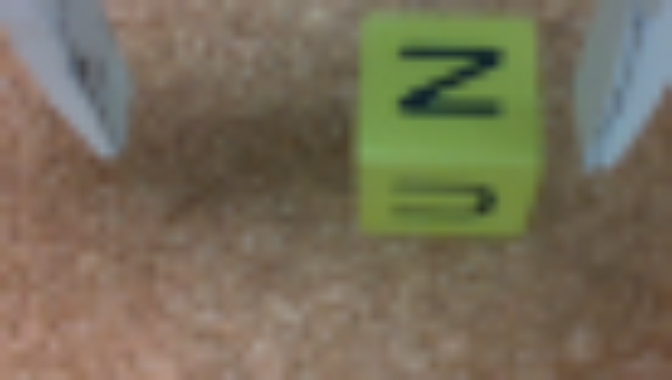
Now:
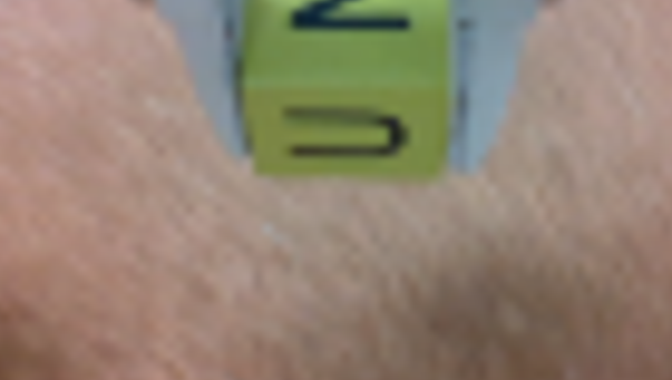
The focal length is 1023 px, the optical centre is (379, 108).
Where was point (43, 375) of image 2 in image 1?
out of view
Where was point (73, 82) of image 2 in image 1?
out of view
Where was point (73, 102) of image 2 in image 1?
out of view
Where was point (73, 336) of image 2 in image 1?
out of view
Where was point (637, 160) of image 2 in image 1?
out of view
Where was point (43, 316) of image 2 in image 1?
out of view
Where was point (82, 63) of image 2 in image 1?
out of view
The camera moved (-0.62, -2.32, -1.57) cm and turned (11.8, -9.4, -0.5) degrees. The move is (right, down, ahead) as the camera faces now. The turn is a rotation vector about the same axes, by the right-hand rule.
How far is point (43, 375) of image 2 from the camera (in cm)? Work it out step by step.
Same point in image 1: out of view, so can't triangulate
Depth by eye ~ 27.2 cm
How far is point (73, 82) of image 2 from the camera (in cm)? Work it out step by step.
Same point in image 1: out of view, so can't triangulate
Depth by eye ~ 34.9 cm
